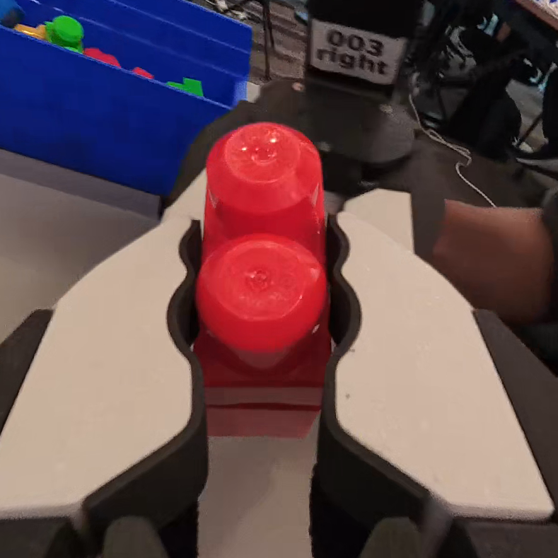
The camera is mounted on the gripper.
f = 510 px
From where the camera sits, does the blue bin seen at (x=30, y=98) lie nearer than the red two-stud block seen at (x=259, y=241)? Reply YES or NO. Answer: NO
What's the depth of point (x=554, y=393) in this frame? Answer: 0.078m
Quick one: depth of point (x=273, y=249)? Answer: 0.103m
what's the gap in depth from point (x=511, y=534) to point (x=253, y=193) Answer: 0.047m
